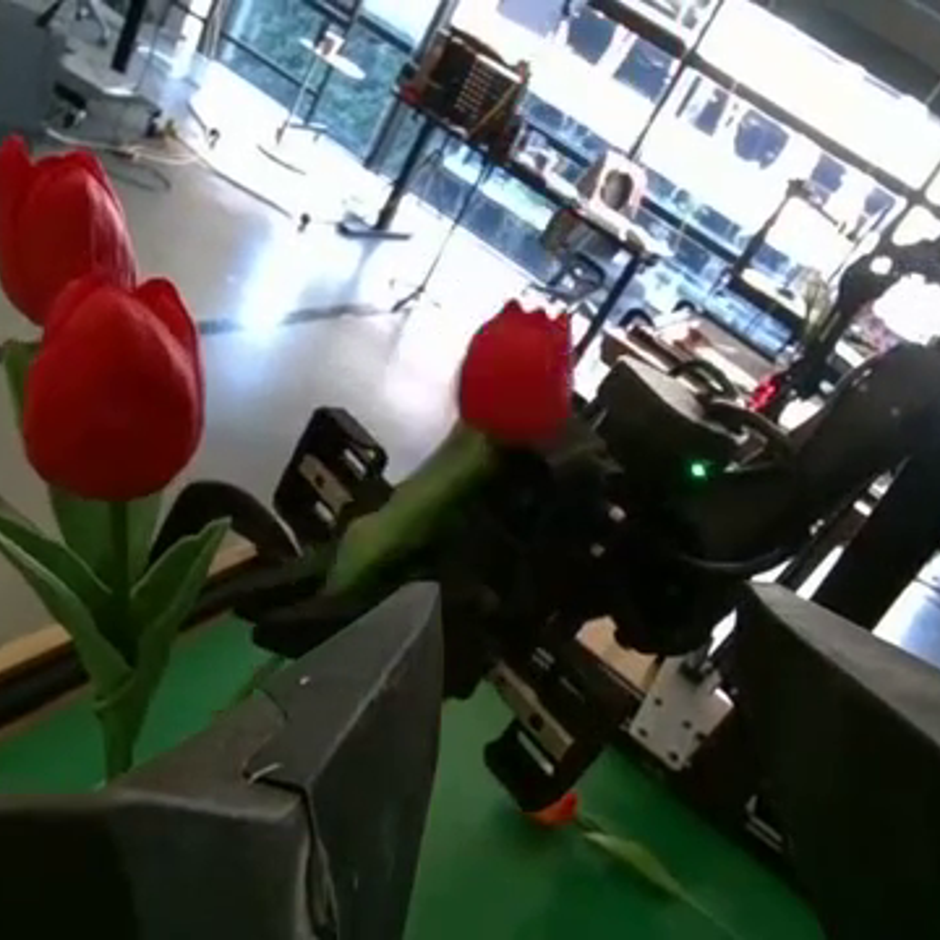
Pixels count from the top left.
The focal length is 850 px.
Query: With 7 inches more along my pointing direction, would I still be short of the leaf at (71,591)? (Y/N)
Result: N
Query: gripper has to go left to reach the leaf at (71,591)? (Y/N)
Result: Y
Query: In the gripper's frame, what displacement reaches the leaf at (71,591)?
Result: left 4.7 inches, then down 1.7 inches, then forward 3.5 inches
